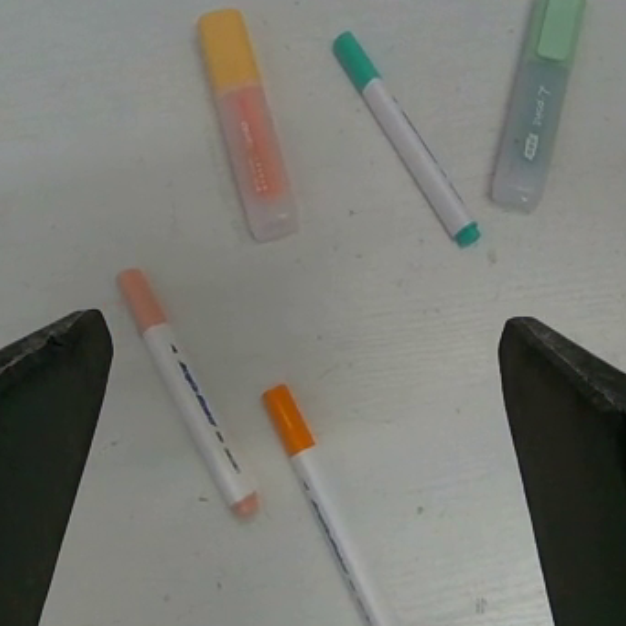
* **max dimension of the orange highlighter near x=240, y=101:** 118 mm.
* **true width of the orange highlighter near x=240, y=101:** 24 mm.
